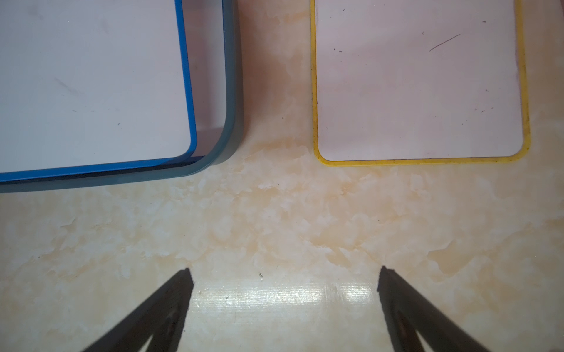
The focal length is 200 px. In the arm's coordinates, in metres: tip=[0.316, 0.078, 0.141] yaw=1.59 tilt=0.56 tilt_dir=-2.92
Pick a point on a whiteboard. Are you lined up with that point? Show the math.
Whiteboard: at (418, 87)
Going straight down, the gripper lands at: (296, 229)
Error right in the picture ≈ 0.133 m
Error up in the picture ≈ 0.148 m
Picture right, in the arm's axes = (cos(yaw), sin(yaw)) = (cos(1.59), sin(1.59)) = (-0.019, 1.000)
Picture up, in the arm's axes = (-sin(yaw), cos(yaw)) = (-1.000, -0.019)
Move = error right × picture right + error up × picture up = 0.133 × (-0.019, 1.000) + 0.148 × (-1.000, -0.019) = (-0.151, 0.130) m
Goal = tip + move = (0.316, 0.078) + (-0.151, 0.130) = (0.165, 0.208) m
Length of the move = √((-0.151)² + 0.130²) = 0.199 m
Lined up (within 0.02 m)? 0.199 ≥ 0.02, so no
